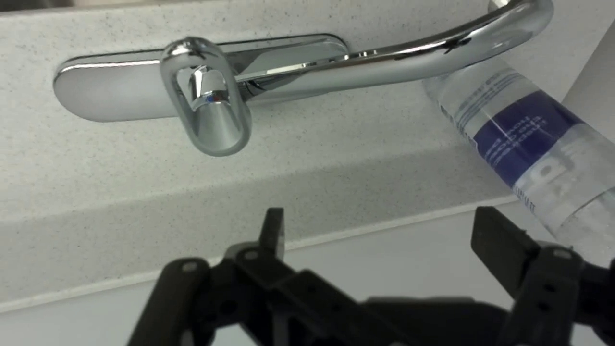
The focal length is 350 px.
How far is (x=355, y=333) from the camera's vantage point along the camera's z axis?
7.4 centimetres

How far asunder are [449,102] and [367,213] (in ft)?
0.473

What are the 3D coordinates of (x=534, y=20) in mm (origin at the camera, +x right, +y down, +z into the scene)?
(119, -81, 186)

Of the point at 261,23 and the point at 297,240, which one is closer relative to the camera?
the point at 261,23

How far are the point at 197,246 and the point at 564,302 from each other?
1.069 ft

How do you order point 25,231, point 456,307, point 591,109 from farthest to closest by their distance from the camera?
point 591,109 → point 25,231 → point 456,307

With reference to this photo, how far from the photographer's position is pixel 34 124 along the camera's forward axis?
31.0cm

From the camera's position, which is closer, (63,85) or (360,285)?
(63,85)

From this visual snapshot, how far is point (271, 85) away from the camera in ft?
0.863

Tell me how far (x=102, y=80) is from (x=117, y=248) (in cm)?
16.7

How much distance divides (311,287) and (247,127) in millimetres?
168

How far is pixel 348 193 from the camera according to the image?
1.348 ft

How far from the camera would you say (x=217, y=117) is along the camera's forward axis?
227mm

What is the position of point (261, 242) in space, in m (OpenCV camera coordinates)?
(-0.017, 0.025, 0.126)

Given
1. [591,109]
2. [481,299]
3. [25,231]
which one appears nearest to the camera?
[481,299]

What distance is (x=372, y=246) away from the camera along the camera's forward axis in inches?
14.50

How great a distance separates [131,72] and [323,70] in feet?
0.535

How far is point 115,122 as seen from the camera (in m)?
0.328

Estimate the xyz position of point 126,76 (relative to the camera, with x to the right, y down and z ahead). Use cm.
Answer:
(-14.9, -8.0, 28.9)

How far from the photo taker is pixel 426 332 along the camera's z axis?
85 millimetres

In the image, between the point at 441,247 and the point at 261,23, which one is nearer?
the point at 261,23

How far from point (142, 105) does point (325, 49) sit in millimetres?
169

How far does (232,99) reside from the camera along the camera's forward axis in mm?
218
